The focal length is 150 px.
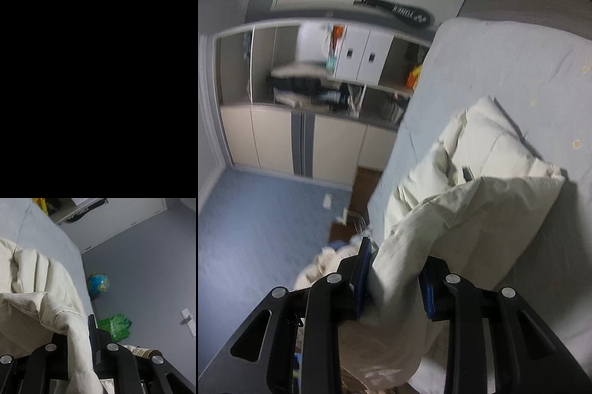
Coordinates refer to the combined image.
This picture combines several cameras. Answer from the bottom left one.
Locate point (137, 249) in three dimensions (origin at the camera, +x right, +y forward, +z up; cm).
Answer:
(61.5, 204.5, 68.6)

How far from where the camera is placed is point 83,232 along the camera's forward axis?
215.5cm

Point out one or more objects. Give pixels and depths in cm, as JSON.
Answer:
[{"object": "globe", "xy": [98, 283], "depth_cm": 172.7}, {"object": "large cream garment", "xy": [0, 275], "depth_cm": 27.0}, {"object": "green bag", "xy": [115, 326], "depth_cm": 160.6}]

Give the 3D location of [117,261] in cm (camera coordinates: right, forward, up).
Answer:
(29.9, 209.6, 51.1)

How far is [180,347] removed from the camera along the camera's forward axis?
126.4cm

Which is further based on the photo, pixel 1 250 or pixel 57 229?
pixel 57 229

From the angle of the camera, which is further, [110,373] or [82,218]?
[82,218]

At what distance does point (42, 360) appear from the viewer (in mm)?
66

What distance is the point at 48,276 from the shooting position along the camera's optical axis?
0.36m

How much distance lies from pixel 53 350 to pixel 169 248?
7.169ft

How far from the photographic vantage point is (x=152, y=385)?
6.0 centimetres

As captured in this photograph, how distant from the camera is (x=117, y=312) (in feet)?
5.83

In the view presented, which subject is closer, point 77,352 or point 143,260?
point 77,352

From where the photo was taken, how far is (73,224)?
2.00 meters

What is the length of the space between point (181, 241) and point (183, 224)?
0.41 m

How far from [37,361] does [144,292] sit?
178.3cm

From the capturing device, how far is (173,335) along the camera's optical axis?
1.36 meters

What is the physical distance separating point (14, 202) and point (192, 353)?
6.084ft
